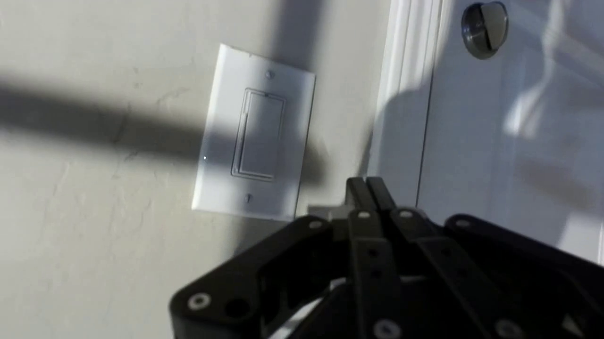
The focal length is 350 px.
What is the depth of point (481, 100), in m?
0.390
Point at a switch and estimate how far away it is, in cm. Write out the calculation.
Location: (261, 134)
Edges: (252, 177), (266, 93)
Apparent size = sqrt((266 - 252)**2 + (177 - 93)**2) = 85 px
True size ~ 6.7 cm
Depth = focal length * true size / apparent size = 350 * 6.7 / 85 = 27.6 cm
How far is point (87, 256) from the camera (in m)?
0.219
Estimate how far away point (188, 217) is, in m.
0.245
